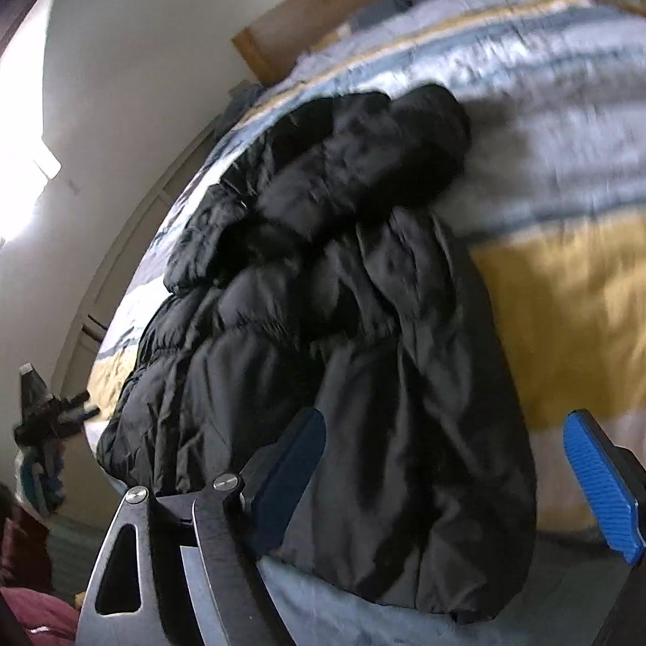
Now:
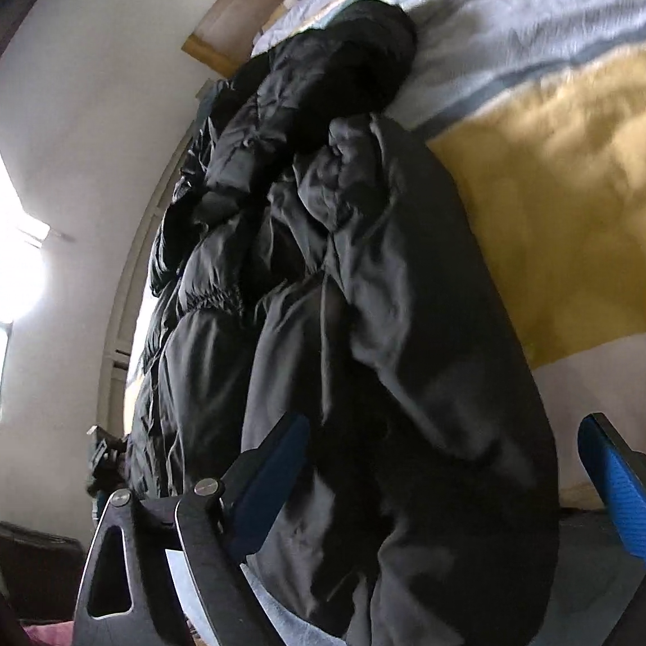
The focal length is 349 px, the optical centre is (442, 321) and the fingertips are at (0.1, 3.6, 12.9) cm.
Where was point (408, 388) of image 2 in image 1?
[463, 436]
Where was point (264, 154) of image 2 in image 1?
[332, 215]
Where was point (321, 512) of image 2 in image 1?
[394, 503]
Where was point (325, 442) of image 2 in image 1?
[401, 462]
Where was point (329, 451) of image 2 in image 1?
[404, 467]
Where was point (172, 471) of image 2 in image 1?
[189, 463]
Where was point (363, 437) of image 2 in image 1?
[421, 463]
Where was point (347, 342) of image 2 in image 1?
[417, 399]
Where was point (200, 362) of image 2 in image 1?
[256, 380]
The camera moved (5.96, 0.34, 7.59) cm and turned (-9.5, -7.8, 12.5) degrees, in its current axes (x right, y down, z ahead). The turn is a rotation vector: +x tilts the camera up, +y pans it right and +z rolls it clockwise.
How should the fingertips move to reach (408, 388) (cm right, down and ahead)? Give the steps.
In image 1: (463, 436)
Lens distortion: small
With the camera's turn undone = (463, 436) rotated by (9.5, 7.8, -12.5) degrees = (527, 365)
Disparity in x = 527 − 408 = 119 px
Pixels from centre = 527 − 442 = 85 px
Depth = (focal length × move right − pixels from centre × move ahead) ÷ disparity = (349 × 5.96 − 85 × 7.59) ÷ 119 = (2080.04 − 645.15) ÷ 119 = 1434.89 ÷ 119 = 12.1 cm
Right of the camera = (x − centre x) × depth ÷ focal length = (408 − 442) × 12.1 ÷ 349 = -1.2 cm
Down from the camera = (y − centre y) × depth ÷ focal length = (388 − 321) × 12.1 ÷ 349 = 2.3 cm
Offset = (right, down, depth) − fingertips = (-1.2, 2.3, 12.1) − (0.1, 3.6, 12.9) = (-1.3, -1.3, -0.8) cm
Between the fingers? maybe
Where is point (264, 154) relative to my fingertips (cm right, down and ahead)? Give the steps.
In image 1: (332, 215)
Lens distortion: too large to triangulate
Depth by eye ≈ 24.3 cm
Right of the camera ≈ -15.1 cm
Down from the camera ≈ -14.2 cm
Offset = (right, down, depth) − fingertips = (-15.1, -14.2, 24.3) − (0.1, 3.6, 12.9) = (-15.2, -17.8, 11.4) cm
Between the fingers? no
